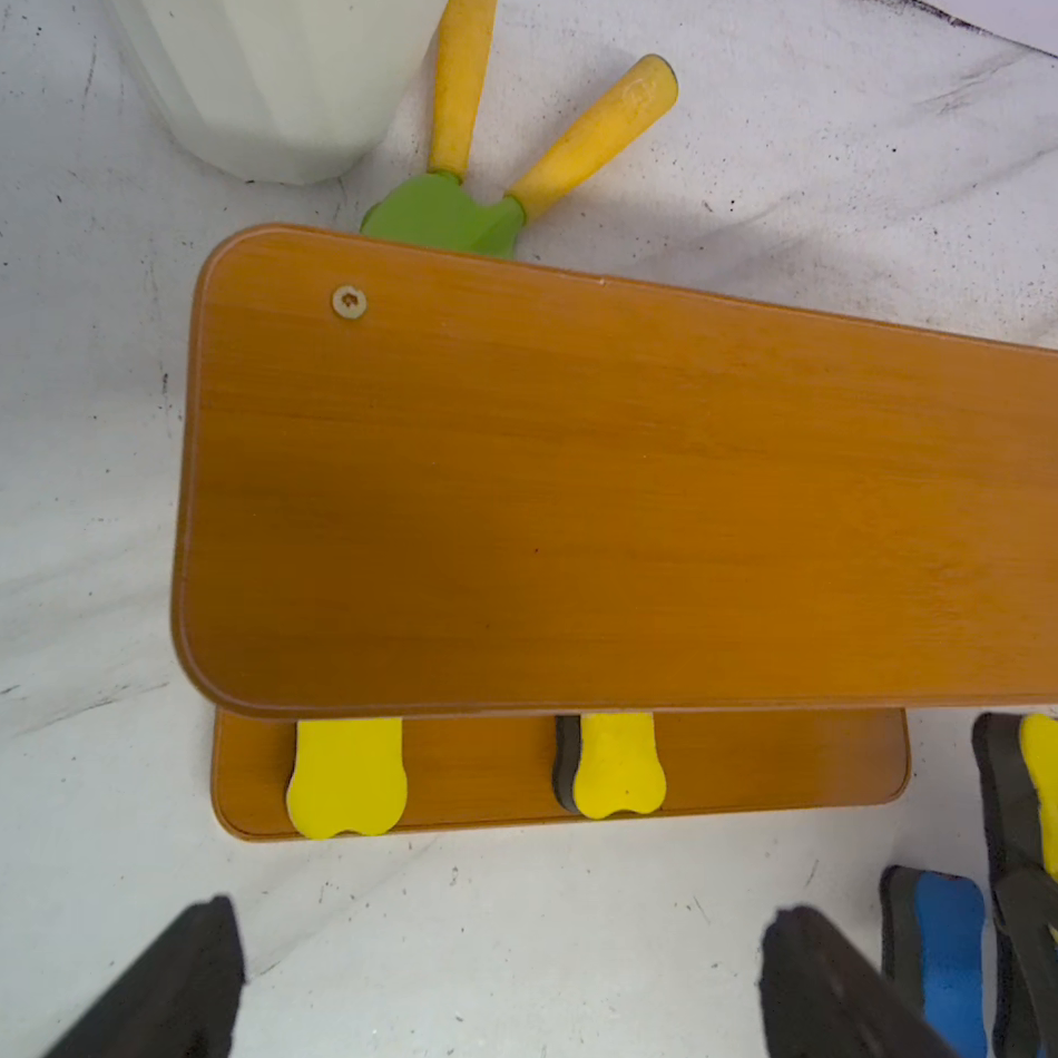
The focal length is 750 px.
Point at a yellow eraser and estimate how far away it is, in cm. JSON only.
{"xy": [346, 791], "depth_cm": 25.0}
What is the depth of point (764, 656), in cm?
17.5
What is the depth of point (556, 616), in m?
0.162
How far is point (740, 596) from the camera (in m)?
0.176
